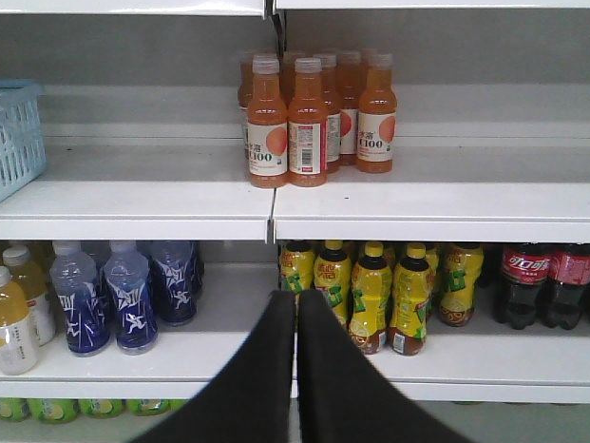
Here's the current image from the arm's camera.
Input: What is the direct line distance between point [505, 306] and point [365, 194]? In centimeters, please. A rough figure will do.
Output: around 38 centimeters
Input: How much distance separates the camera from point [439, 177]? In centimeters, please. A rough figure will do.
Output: around 80 centimeters
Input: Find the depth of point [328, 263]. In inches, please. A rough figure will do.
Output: around 32 inches
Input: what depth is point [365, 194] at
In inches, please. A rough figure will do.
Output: around 29 inches
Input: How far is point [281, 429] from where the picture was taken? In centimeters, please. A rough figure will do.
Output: around 6 centimeters
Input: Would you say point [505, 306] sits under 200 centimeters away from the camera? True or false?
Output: true
